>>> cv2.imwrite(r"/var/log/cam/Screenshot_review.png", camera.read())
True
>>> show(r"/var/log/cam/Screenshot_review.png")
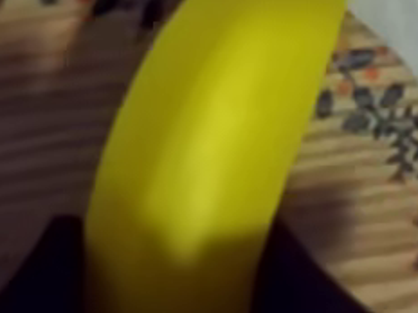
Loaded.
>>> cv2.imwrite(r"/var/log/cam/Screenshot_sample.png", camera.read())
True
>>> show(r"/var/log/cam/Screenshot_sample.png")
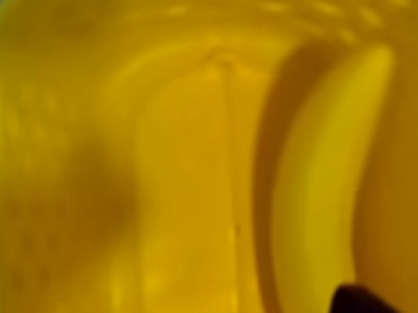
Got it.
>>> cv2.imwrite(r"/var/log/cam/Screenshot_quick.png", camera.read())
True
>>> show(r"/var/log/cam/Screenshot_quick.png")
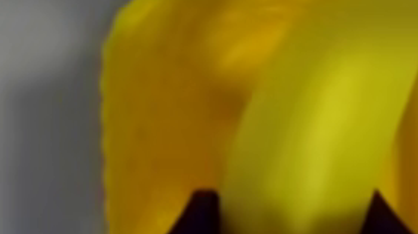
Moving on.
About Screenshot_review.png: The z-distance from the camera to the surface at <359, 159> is 0.191 meters.
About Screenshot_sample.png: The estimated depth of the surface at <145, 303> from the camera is 0.312 meters.
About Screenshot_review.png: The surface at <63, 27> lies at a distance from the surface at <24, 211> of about 0.050 meters.
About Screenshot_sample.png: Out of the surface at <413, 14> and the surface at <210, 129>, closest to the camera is the surface at <413, 14>.
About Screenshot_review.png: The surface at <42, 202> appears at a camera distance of 0.181 meters.
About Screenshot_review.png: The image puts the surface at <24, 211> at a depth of 0.181 meters.
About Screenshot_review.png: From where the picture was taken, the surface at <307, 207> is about 0.192 meters away.
